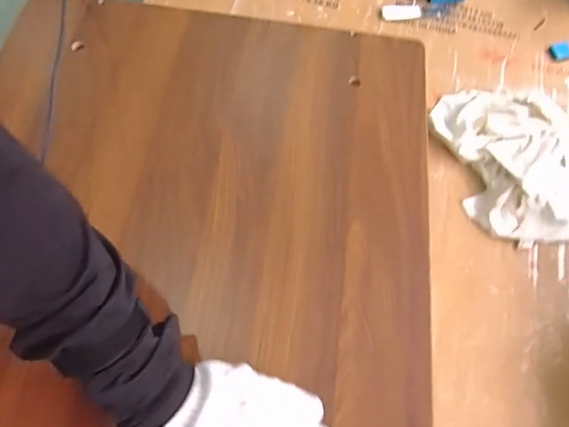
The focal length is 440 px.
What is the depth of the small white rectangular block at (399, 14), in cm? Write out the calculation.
Endpoints: (379, 15), (424, 11)
Physical size ≈ 6.1 cm
Apparent size = sqrt((424 - 379)^2 + (15 - 11)^2) = 45 px
Distance = focal length * physical size / apparent size = 440 * 6.1 / 45 = 59.6 cm
